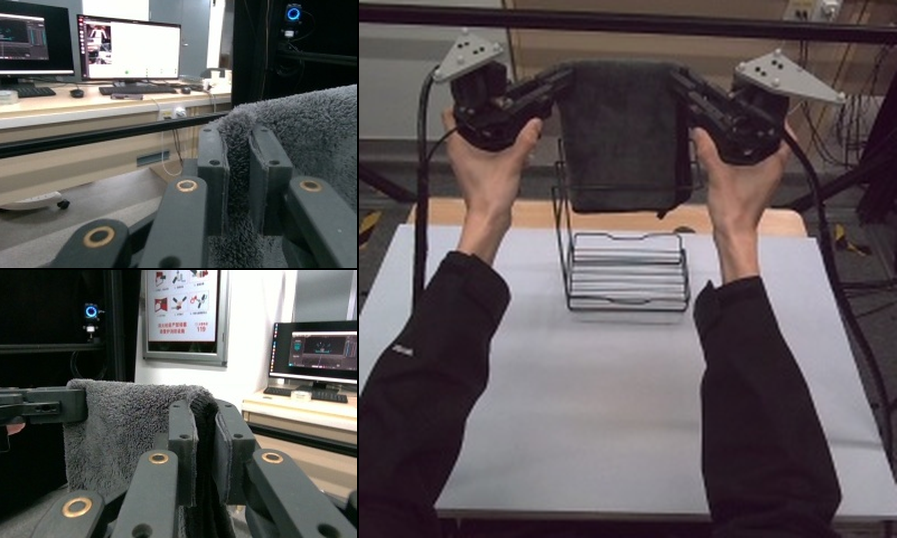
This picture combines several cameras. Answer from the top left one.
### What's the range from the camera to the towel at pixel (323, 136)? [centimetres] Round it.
13 cm

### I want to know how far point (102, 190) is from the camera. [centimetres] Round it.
191 cm

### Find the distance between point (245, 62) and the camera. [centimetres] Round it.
132 cm

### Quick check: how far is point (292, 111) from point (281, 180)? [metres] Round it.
0.05 m

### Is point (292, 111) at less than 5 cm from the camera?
No

